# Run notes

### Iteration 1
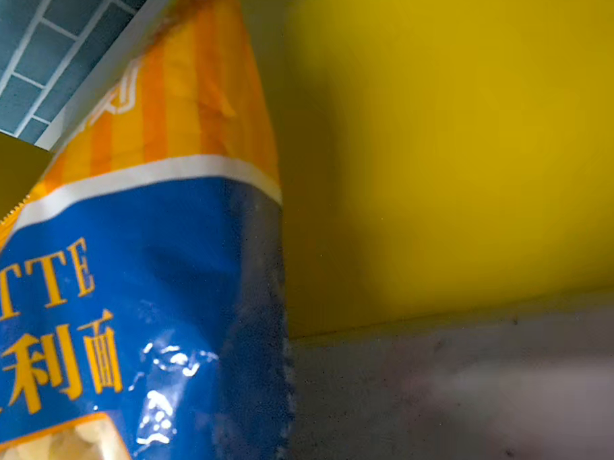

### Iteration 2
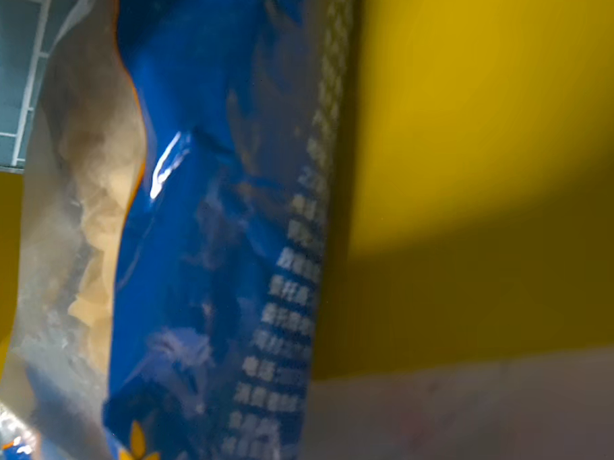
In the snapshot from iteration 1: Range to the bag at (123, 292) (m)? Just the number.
0.090
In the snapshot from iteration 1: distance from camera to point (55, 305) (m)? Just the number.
0.096
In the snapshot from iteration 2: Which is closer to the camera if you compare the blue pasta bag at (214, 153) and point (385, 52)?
blue pasta bag at (214, 153)
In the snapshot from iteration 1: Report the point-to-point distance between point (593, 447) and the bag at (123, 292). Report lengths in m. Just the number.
0.099
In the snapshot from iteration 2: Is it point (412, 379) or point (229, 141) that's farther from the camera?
point (412, 379)
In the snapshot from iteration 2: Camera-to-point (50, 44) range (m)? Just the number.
0.385
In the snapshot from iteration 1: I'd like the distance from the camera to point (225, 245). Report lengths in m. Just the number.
0.096
